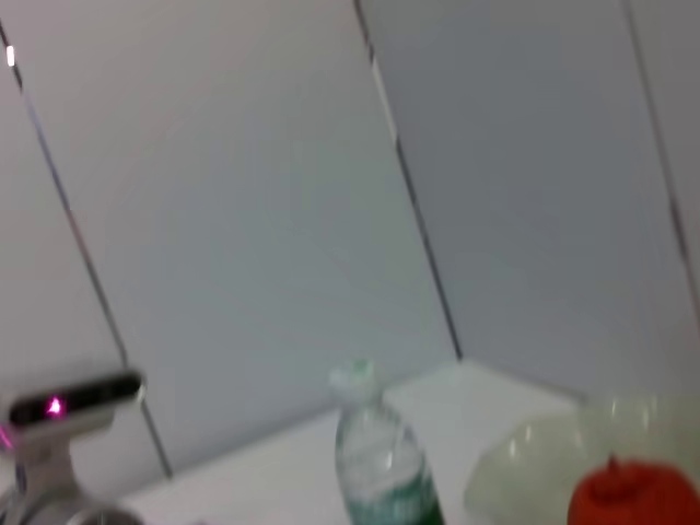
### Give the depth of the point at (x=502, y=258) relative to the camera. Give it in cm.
73.6cm

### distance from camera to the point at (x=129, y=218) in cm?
75.7cm

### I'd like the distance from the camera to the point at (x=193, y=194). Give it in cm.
77.5cm

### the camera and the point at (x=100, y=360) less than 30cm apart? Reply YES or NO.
NO

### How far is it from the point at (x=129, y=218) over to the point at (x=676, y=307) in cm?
56.7cm

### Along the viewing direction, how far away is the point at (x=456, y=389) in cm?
78.0cm

